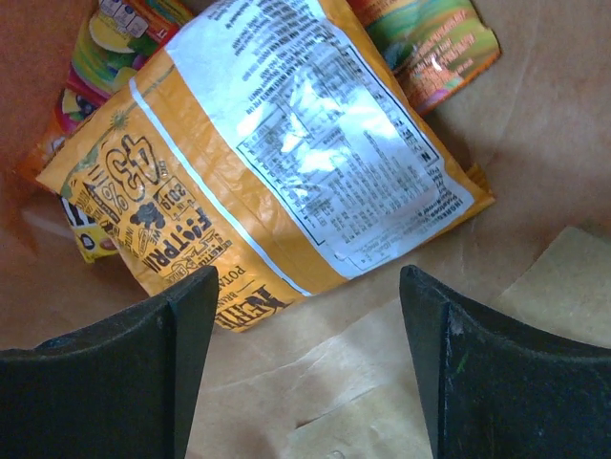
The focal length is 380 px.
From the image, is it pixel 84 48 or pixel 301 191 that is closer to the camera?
pixel 301 191

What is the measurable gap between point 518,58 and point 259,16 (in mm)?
100

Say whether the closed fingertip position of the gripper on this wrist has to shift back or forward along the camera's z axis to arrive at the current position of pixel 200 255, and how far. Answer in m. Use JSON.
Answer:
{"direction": "forward", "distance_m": 0.027}

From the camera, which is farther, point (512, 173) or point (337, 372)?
point (337, 372)

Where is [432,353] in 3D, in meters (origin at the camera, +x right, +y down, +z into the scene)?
(0.036, 0.035, 0.112)

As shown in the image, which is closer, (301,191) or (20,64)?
(301,191)

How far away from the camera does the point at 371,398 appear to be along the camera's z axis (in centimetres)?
16.9

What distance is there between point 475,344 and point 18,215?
301 millimetres

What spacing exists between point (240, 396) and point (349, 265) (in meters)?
0.12

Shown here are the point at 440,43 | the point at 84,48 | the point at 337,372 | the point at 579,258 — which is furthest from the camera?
the point at 84,48

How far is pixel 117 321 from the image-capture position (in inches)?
3.61

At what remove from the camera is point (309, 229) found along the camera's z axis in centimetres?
15.6

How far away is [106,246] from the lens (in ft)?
0.81

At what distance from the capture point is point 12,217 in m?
0.26

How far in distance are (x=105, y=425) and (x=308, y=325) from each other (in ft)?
0.46

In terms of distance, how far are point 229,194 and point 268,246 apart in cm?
2.8

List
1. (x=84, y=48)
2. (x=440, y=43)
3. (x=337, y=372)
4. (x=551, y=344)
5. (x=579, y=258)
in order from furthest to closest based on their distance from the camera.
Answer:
(x=84, y=48) → (x=337, y=372) → (x=440, y=43) → (x=579, y=258) → (x=551, y=344)

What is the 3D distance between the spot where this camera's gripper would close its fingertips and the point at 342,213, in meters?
0.03

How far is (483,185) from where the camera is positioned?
0.460ft

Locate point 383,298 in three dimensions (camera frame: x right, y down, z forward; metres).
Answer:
(0.033, 0.029, 0.172)

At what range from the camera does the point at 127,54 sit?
0.722ft

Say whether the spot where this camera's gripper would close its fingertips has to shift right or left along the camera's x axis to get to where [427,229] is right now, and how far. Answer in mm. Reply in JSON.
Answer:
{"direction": "right", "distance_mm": 46}

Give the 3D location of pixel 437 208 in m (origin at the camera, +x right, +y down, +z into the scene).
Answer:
(0.048, -0.010, 0.141)

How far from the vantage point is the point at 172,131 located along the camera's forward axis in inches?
6.30

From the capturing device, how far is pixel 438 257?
0.15 meters

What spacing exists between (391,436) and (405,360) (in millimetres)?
34

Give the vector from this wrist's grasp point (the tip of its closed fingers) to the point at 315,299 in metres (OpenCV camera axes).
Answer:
(0.003, 0.019, 0.054)
